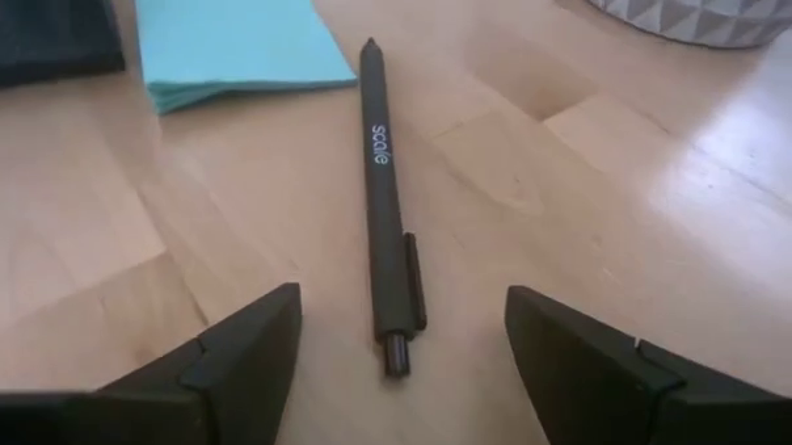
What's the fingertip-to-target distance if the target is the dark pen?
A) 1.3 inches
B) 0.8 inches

A

